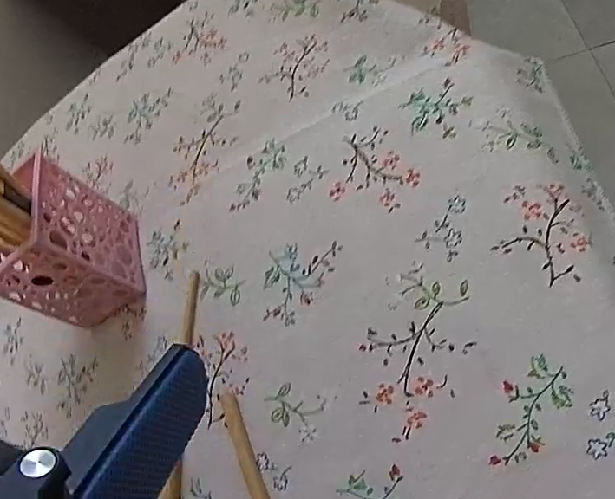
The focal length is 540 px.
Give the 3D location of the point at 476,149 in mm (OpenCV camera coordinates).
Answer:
(90, -53, 272)

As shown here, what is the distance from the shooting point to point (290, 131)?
0.346 meters

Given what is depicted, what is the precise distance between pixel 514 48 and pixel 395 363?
0.493 metres

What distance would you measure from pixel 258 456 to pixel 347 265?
0.115 metres

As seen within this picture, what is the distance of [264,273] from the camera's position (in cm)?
31.2

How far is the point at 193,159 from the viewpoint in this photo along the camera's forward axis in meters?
0.379

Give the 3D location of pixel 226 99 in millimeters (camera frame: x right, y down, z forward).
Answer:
(-62, -109, 383)

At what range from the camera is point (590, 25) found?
0.544 metres

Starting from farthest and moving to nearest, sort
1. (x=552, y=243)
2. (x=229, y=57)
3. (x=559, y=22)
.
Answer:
1. (x=559, y=22)
2. (x=229, y=57)
3. (x=552, y=243)

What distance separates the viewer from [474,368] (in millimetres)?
235

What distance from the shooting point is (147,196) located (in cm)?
39.1

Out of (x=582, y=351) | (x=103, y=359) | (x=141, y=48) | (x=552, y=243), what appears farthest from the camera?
(x=141, y=48)

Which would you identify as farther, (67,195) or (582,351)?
(67,195)

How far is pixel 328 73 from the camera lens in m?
0.351

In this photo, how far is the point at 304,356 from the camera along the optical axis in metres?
0.280

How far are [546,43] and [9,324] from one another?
658 millimetres

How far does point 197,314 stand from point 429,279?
14.7cm

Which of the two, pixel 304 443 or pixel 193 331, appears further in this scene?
pixel 193 331

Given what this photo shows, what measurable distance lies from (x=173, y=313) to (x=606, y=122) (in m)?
0.469

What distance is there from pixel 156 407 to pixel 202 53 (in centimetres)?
37.0

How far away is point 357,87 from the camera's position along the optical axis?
1.100 ft

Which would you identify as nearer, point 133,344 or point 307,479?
point 307,479

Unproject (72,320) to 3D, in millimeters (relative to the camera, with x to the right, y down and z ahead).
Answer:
(-172, 53, 361)
